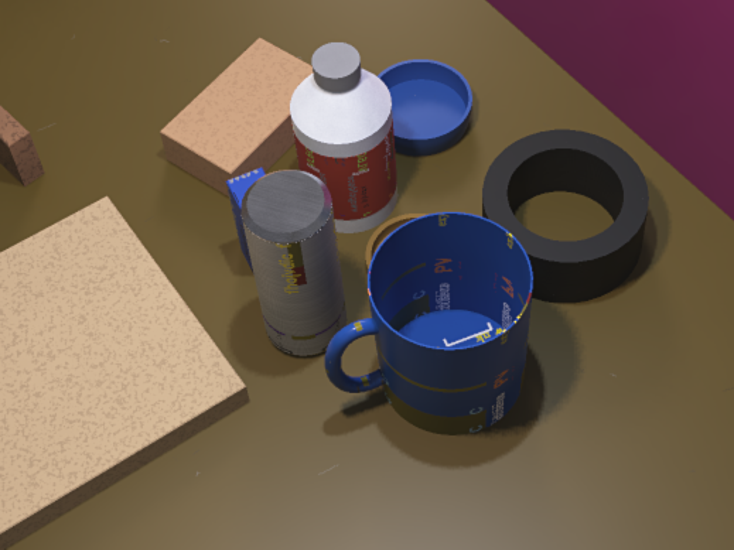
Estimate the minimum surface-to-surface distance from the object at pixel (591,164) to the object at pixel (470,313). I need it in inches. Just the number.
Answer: 1.1
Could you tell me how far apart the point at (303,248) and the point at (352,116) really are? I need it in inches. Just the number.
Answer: 4.4
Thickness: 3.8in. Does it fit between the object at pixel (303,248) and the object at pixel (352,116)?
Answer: No.
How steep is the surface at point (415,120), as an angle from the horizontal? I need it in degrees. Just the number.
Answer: 0
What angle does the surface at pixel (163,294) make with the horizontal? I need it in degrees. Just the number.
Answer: 0
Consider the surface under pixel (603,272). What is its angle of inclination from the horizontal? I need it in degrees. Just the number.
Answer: 90
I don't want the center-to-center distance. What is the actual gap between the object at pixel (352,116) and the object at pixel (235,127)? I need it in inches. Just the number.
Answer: 1.1
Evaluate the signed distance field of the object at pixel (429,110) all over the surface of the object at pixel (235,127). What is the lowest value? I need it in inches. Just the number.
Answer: 1.1
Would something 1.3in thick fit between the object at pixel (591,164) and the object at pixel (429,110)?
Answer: Yes.
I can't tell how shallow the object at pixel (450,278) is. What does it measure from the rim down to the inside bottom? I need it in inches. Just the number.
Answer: 4.0
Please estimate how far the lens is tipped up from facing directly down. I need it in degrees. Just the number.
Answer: 34
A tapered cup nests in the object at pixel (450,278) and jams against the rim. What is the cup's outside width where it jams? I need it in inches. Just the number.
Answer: 3.7
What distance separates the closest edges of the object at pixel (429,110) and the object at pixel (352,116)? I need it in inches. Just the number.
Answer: 0.5
